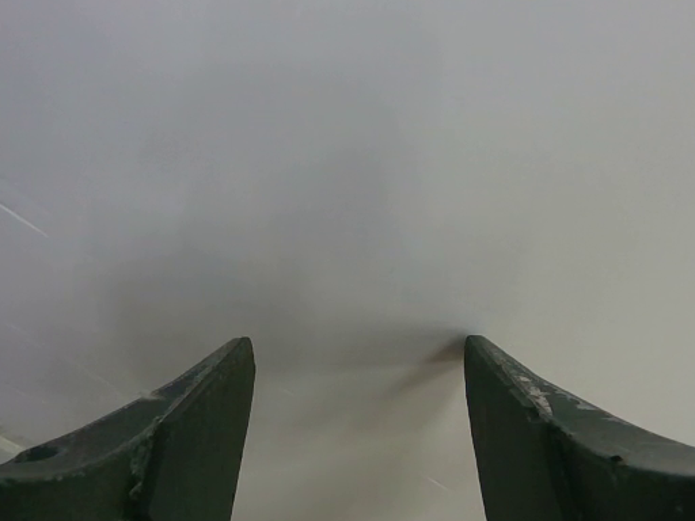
**Is the separation between the surface at 372,398 and the camera under 10 centimetres? True or false?**
false

**How far is it from the surface at 29,368 over to the surface at 673,92? A rough figure will do. Don't use digits.**
twenty-one centimetres

**is the surface at 500,187 more distant from the lens than the surface at 29,368
True or false?**
false

**Tell me how far it is between the surface at 372,398 and the surface at 416,225. A rough figure will do. Don't use digits.**
seven centimetres

**How much extra depth does the surface at 416,225 have over the surface at 198,394? A rough figure will do. Don't use digits.**
three centimetres

**depth of the surface at 673,92
A rough figure will do. Don't use digits.**
ten centimetres

**dist the surface at 500,187 to the surface at 198,394? A rough figure will do. Don't use digits.**
eight centimetres

